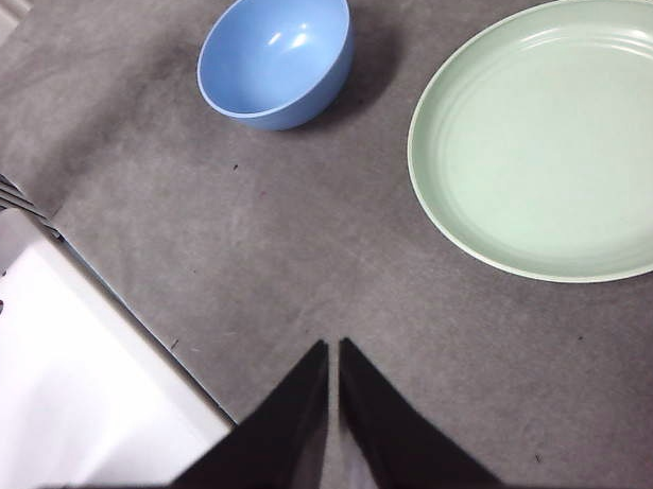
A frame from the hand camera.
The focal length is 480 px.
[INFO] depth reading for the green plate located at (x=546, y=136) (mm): 327
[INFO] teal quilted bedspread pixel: Can't see any teal quilted bedspread
